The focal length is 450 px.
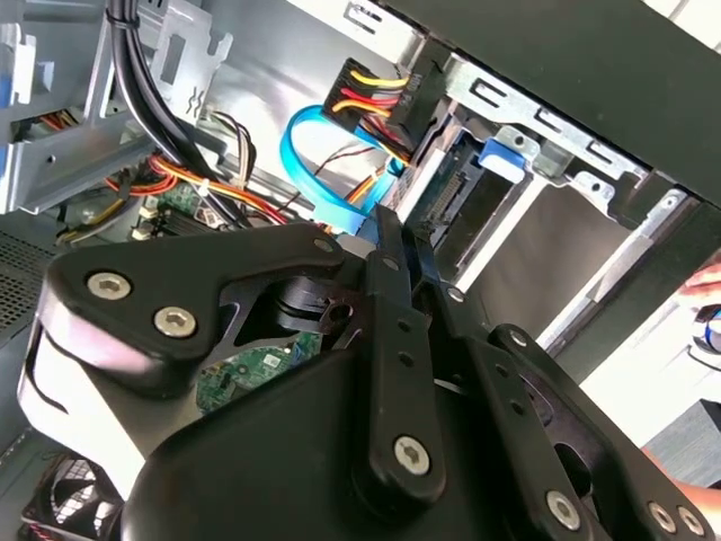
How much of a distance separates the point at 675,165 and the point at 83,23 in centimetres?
30.0

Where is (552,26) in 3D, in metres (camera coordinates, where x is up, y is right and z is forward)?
(0.072, 0.058, 0.132)

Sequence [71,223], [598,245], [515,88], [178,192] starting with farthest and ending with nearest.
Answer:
[71,223]
[178,192]
[598,245]
[515,88]

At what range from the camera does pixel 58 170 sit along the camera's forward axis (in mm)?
207

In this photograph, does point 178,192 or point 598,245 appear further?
point 178,192

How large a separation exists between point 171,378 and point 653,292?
176 millimetres

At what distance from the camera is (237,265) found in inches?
3.53

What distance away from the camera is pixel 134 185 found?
0.30m

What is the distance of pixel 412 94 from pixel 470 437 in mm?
97

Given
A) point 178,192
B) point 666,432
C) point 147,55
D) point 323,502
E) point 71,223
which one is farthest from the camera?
point 666,432

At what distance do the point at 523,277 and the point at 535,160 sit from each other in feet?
0.37

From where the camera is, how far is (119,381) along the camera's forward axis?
68 mm

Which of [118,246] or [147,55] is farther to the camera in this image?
[147,55]

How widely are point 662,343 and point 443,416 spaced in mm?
398

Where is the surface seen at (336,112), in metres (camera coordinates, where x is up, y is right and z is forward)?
(0.059, -0.009, 0.170)

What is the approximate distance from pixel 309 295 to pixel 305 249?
11 mm

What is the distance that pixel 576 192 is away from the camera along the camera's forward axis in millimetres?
252

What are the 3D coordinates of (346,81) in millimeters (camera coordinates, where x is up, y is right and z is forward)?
(69, -5, 165)

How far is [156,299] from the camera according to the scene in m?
0.07

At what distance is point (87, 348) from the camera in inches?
2.62

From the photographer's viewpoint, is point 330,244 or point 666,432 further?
point 666,432

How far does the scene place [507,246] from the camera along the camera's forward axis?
0.31 meters

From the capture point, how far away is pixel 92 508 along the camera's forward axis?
316 millimetres
